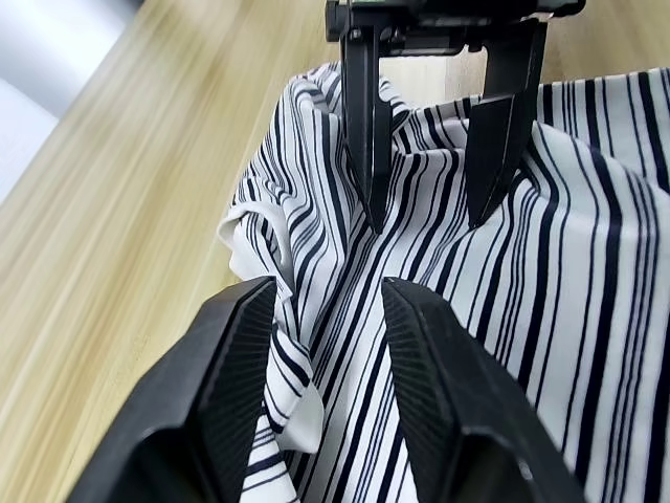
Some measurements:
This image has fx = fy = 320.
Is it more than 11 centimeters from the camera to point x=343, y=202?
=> Yes.
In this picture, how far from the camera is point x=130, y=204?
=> Maybe 34.1 centimeters.
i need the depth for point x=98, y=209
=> It's 36.9 centimeters away.
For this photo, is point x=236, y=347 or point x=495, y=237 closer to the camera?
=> The nearer one is point x=236, y=347.
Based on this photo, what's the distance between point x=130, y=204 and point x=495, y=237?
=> About 35.7 centimeters.
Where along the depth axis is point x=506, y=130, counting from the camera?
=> 14.4 centimeters from the camera.
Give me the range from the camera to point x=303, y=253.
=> 18.2 centimeters.
